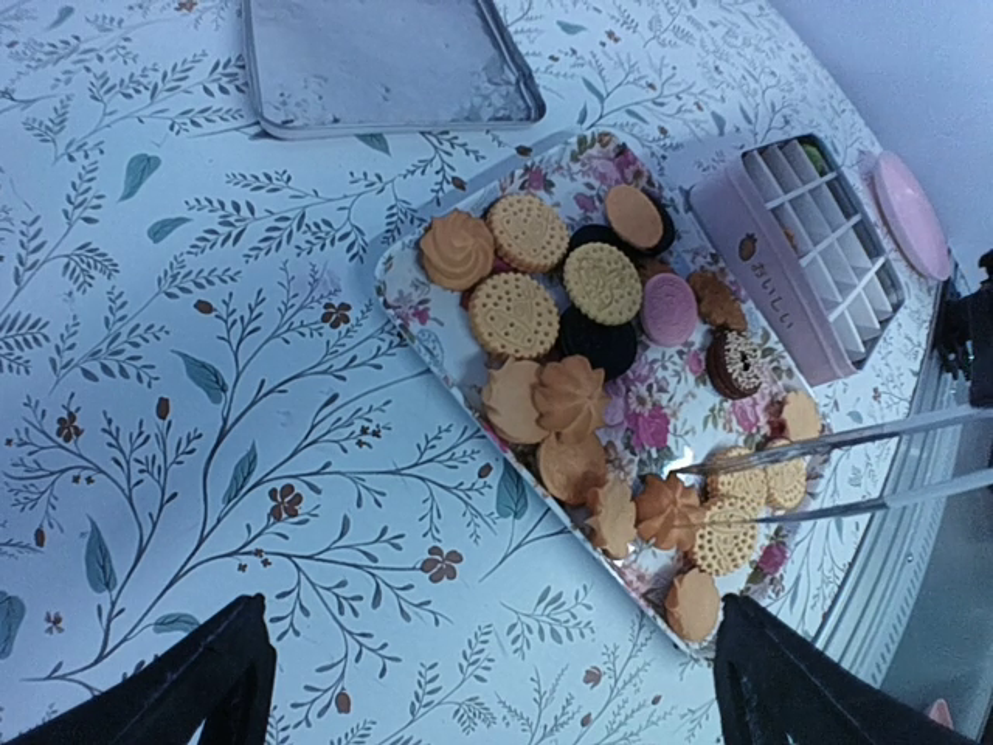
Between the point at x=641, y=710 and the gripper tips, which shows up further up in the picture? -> the gripper tips
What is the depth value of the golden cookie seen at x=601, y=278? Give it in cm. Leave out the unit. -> 27.7
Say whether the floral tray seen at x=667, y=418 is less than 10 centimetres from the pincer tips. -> no
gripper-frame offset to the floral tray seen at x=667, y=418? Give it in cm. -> right 10.1, down 6.8 and forward 19.2
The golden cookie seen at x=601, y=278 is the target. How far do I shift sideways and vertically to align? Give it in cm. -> right 5.7 and up 1.0
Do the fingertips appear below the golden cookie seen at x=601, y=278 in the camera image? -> yes
